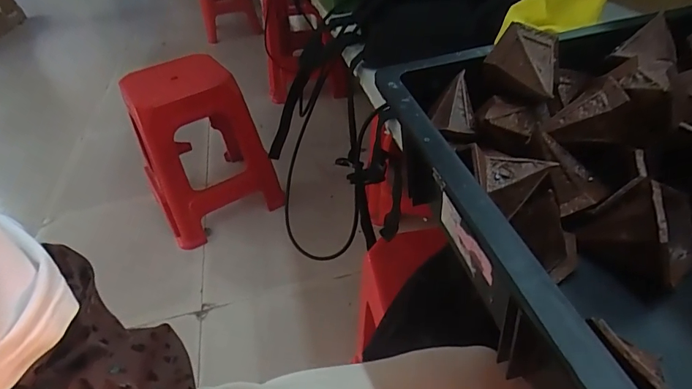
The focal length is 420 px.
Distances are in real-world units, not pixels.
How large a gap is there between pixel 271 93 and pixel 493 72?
6.022 ft

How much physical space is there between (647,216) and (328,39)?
0.604 m

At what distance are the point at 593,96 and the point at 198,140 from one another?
1.429 meters

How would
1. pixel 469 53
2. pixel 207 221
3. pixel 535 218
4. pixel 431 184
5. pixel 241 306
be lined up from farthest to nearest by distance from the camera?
pixel 207 221 > pixel 241 306 > pixel 469 53 > pixel 431 184 > pixel 535 218

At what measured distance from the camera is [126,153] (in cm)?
193.5

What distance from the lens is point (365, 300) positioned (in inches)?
28.07

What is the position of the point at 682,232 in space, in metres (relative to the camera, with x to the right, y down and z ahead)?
(0.228, 0.026, 0.286)

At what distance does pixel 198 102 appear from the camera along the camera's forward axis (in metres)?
1.213

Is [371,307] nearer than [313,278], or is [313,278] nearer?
[371,307]

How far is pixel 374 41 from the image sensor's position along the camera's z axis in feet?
2.381

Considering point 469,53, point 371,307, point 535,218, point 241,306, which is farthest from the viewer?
point 241,306

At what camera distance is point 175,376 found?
0.300 metres

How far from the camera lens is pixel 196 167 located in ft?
5.415

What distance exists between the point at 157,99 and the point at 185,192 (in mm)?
277

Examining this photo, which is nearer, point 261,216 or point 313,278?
point 313,278

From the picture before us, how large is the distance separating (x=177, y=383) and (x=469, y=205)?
0.232m

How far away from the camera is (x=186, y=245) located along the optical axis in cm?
134.1

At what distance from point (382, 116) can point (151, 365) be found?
1.080ft

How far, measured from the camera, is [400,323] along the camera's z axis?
0.553 m

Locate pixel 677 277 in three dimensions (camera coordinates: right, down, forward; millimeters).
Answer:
(214, 54, 273)

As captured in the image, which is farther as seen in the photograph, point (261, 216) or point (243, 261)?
point (261, 216)

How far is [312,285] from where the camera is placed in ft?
3.900

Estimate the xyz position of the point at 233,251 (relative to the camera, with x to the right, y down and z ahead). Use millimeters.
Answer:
(-342, 172, 1284)
